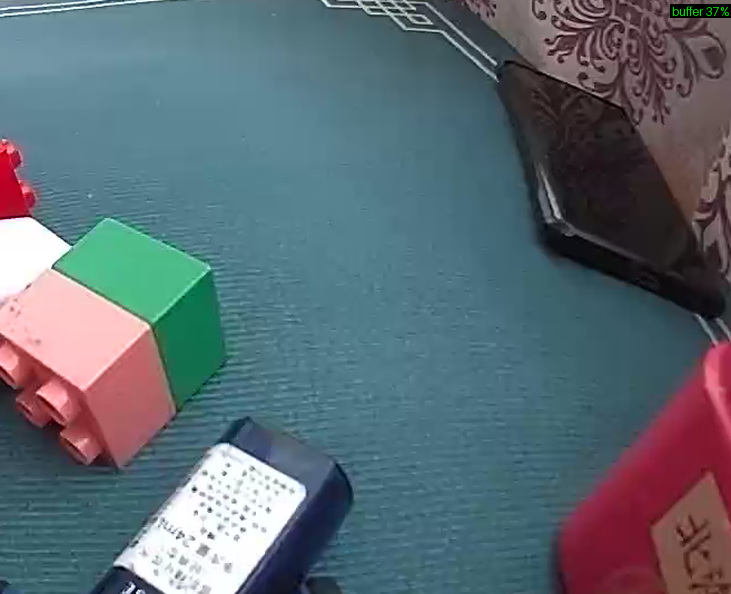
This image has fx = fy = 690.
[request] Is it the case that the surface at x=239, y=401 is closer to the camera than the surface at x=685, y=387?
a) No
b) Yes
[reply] a
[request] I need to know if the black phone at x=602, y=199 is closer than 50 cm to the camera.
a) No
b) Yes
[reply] b
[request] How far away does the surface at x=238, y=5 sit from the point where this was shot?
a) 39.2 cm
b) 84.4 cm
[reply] a
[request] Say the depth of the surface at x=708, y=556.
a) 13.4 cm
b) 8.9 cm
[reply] b
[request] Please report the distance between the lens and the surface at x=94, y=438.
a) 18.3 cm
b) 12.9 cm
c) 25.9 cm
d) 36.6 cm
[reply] b
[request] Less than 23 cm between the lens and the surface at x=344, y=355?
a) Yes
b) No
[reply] a
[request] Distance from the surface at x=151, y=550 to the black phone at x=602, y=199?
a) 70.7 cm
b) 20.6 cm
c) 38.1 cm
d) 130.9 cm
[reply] b
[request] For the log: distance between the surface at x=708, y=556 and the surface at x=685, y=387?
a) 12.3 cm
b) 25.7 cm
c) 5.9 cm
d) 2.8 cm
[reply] d
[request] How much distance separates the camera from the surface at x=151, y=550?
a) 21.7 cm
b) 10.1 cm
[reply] b
